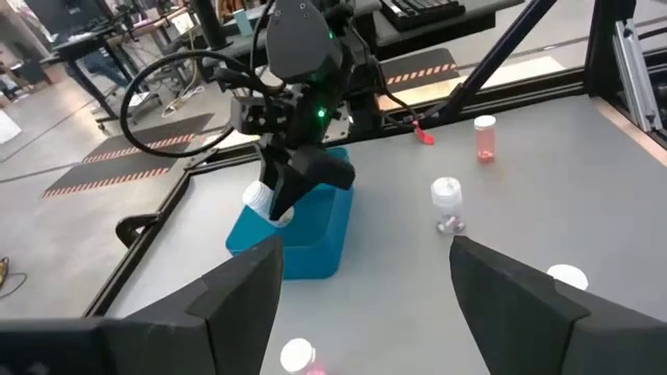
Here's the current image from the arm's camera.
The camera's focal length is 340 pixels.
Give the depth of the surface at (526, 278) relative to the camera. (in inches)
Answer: Close to 2.9in.
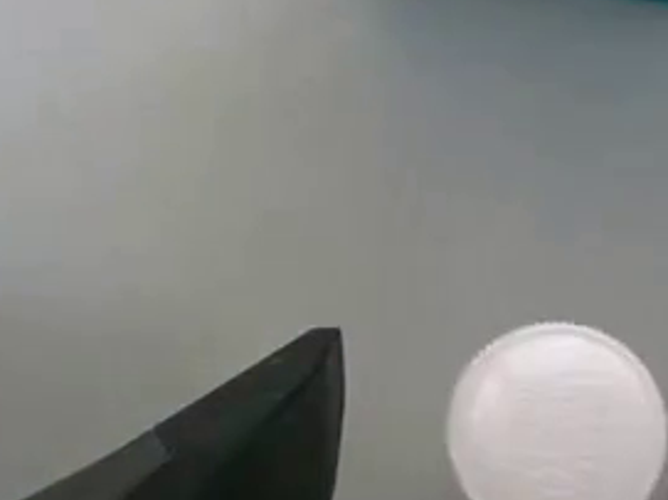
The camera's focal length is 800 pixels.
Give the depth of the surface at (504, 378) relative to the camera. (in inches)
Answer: Close to 3.6in.
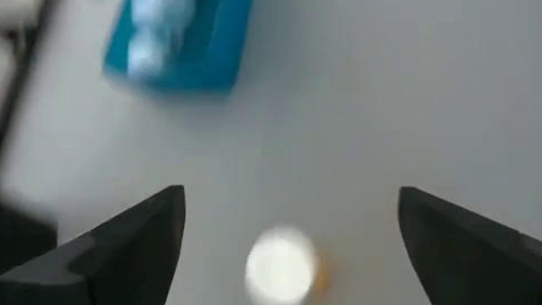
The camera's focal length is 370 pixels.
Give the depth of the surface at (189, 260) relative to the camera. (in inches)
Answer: Close to 12.5in.
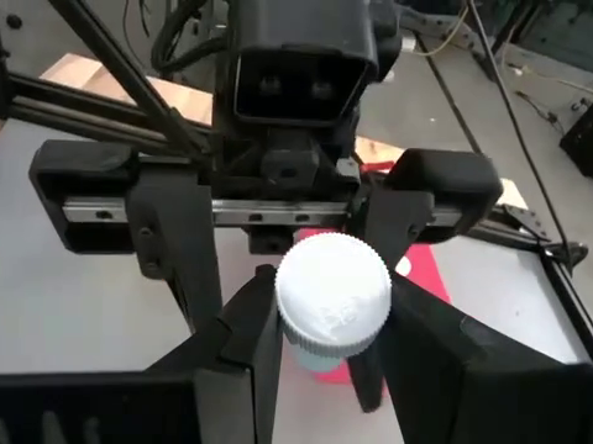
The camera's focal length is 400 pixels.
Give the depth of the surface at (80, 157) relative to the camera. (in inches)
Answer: Close to 5.9in.
